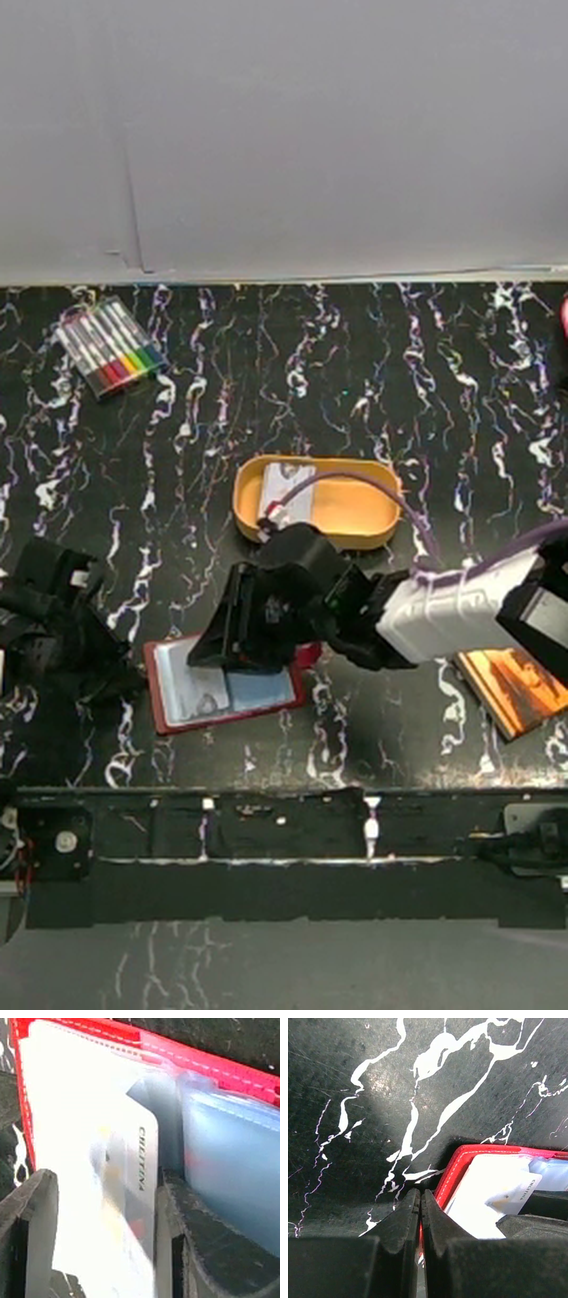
(1) If you measured from the camera, how much farther would the pale credit card at (136, 1200) be than the spot at (244, 1088)? No need to be exact.
Solution: about 0.03 m
(2) If you measured from the camera, how much farther would the spot at (99, 1267) be than the spot at (144, 1024)? No need to be exact.
Solution: about 0.04 m
(3) If you measured from the camera, how much farther would the spot at (66, 1044) be than the spot at (191, 1247)? No need to be exact.
Solution: about 0.07 m
(4) If you measured from the camera, how much farther would the spot at (45, 1103) be than the spot at (150, 1073)? No need to be exact.
Solution: about 0.04 m
(5) Judging from the image, how far is the spot at (99, 1267) from the pale credit card at (136, 1200)? No need to be exact.
Solution: about 0.04 m
